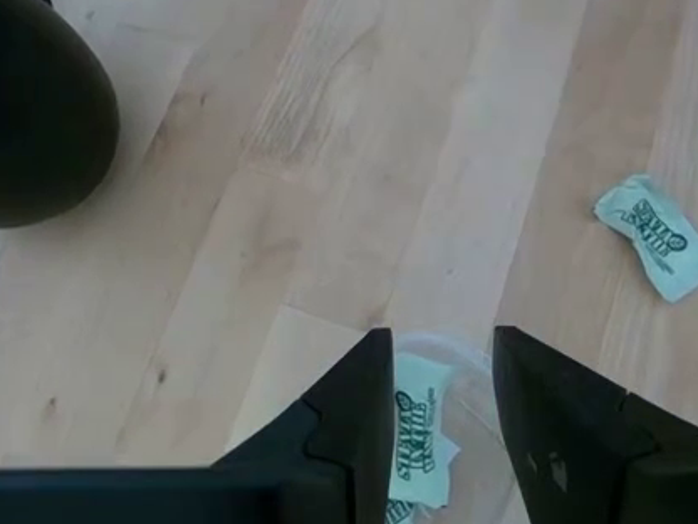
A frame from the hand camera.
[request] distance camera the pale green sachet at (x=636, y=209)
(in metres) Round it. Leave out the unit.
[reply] 0.25
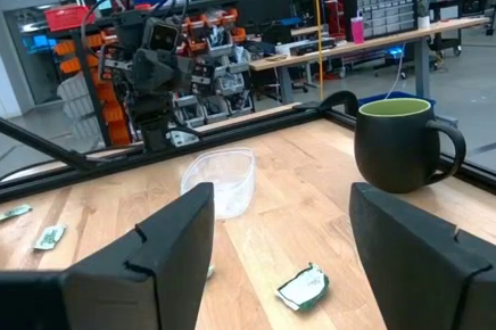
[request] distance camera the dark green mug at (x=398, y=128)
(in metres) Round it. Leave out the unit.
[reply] 0.42
